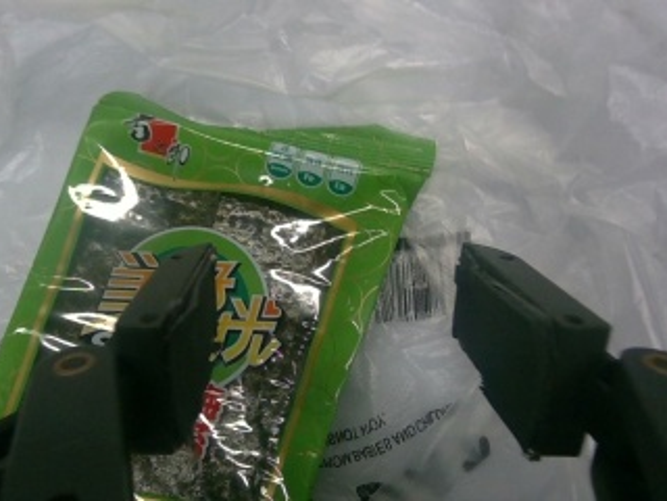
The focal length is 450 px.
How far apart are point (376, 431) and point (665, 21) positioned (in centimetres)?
13.2

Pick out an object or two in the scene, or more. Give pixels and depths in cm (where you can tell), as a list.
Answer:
- green seaweed snack packet (294,199): 13.8 cm
- crumpled clear plastic bag (588,126)

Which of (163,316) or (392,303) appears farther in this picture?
(392,303)

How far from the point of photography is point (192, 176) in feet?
0.455

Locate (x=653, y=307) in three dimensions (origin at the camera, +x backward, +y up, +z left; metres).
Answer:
(-0.123, -0.015, -0.082)

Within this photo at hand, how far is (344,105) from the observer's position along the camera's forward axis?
150mm

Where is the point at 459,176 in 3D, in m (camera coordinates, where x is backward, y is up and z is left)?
(-0.149, 0.024, -0.040)

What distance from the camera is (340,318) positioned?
0.435 ft

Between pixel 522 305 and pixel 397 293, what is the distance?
0.070 m

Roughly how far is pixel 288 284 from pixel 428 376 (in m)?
0.052

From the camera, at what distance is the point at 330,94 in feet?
0.486

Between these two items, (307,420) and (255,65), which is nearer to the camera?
(307,420)

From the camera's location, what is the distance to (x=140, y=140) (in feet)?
0.456

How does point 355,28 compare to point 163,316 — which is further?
point 355,28

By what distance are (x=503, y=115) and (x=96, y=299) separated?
0.450 feet

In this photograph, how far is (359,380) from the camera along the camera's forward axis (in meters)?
0.140

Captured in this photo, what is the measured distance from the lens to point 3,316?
0.498ft

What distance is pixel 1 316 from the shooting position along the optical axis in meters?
0.152
